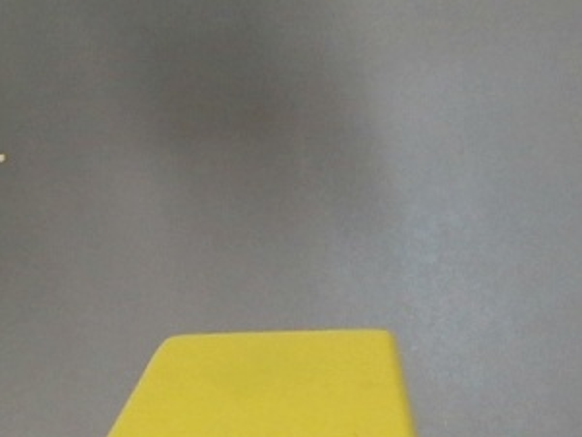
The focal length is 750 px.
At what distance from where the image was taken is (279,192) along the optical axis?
1.362ft

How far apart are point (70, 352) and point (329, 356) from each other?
32.0 cm

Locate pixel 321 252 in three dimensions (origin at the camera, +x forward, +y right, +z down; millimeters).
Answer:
(416, 18, 19)

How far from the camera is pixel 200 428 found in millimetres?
124

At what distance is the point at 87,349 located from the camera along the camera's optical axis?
17.05 inches

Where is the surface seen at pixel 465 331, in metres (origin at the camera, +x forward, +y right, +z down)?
(0.413, 0.097, 0.063)

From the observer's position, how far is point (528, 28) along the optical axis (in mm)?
395

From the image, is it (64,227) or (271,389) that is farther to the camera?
(64,227)

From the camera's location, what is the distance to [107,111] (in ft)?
1.375

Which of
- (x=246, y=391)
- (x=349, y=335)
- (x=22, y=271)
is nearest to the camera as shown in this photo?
(x=246, y=391)

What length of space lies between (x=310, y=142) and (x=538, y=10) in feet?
0.464

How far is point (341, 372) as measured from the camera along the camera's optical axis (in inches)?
5.54

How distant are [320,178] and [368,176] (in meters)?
0.027

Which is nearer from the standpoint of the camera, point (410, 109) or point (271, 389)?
point (271, 389)

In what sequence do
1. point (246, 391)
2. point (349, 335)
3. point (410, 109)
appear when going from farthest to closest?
point (410, 109), point (349, 335), point (246, 391)

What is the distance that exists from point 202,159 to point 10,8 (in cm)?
13.4

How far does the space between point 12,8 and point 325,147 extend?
18.9 cm

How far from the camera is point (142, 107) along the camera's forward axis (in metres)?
0.417

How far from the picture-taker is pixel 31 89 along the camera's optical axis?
42.2 centimetres

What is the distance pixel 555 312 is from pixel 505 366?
4.1 centimetres

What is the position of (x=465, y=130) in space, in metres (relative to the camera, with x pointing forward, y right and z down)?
(0.403, 0.095, -0.048)

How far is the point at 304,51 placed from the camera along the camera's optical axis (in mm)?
407

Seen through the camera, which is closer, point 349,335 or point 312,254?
point 349,335
